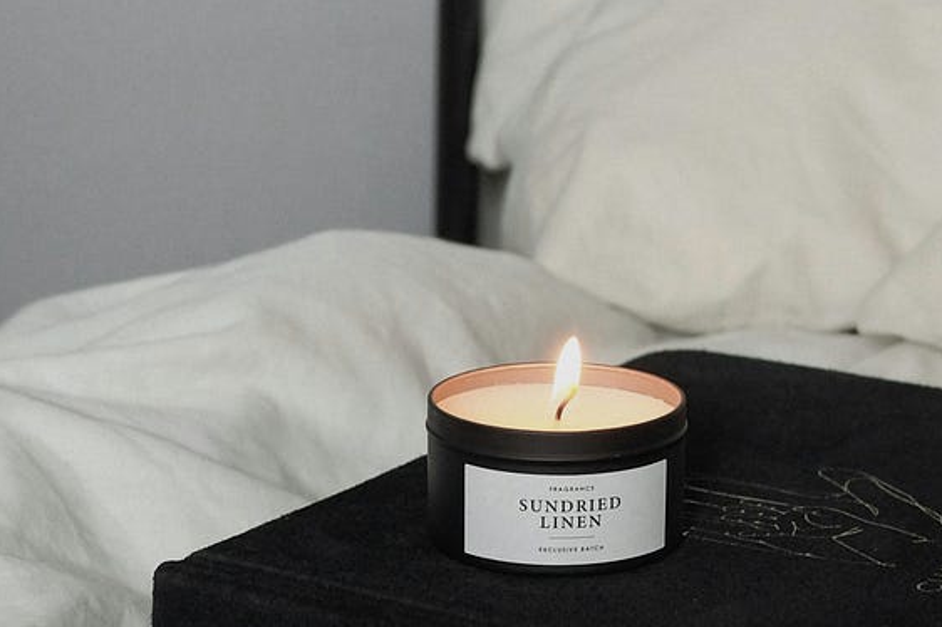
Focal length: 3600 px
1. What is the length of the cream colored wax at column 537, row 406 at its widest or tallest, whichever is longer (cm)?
7.2
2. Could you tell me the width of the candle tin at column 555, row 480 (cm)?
7.5
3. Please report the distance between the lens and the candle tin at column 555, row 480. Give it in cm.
105.0
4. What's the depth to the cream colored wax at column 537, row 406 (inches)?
44.6
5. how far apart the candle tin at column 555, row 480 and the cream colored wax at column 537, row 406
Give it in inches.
3.3
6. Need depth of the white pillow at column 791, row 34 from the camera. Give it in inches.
62.1
